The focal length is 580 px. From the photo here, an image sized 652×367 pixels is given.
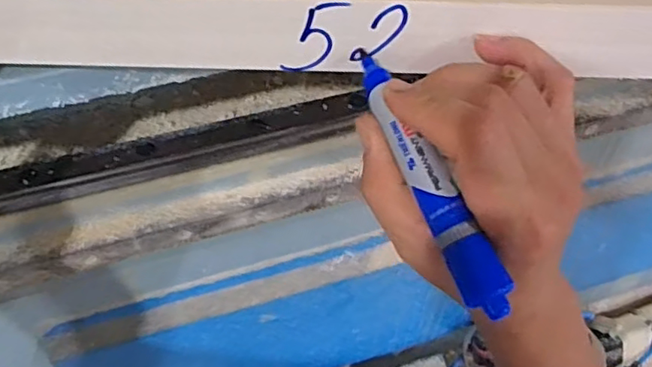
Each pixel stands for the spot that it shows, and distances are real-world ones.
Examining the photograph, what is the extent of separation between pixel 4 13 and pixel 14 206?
17.7cm

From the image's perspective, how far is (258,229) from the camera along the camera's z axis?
53.1 centimetres

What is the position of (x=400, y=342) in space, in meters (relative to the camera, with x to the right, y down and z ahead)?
(0.100, 0.212, 0.773)

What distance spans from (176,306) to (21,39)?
328mm

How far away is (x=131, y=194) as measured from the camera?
422mm

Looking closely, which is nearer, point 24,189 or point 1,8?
point 1,8

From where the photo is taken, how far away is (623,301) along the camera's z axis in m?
1.071

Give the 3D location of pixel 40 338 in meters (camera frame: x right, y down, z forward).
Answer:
(-0.257, 0.139, 0.521)

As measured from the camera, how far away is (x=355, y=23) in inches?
10.30

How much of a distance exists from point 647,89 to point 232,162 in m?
0.372

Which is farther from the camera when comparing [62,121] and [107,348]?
[107,348]

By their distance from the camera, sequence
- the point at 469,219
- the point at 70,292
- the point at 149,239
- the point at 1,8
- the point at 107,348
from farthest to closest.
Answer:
the point at 107,348 > the point at 70,292 > the point at 149,239 > the point at 1,8 > the point at 469,219

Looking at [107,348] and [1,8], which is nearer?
[1,8]

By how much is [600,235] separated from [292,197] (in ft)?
1.535

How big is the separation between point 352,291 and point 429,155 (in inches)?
15.10

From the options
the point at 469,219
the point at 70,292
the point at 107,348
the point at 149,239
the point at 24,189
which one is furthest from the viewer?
the point at 107,348

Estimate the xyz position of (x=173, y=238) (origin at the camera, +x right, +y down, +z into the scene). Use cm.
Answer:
(-11.6, 4.1, 43.9)

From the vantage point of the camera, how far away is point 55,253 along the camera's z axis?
414 mm

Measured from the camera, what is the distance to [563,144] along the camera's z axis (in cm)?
25.0

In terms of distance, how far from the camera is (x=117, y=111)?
1.532 feet

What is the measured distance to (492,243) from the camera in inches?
9.06

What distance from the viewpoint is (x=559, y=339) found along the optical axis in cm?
29.8

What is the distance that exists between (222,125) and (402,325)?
403 mm
